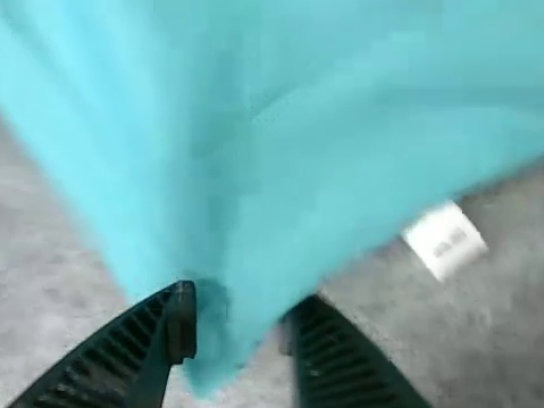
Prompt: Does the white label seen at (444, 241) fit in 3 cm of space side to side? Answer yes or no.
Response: Yes.

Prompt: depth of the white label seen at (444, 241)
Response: Roughly 13.2 cm.

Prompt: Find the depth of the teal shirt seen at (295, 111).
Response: Roughly 12.4 cm.

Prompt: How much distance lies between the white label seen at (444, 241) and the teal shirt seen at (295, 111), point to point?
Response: Roughly 5.1 cm.

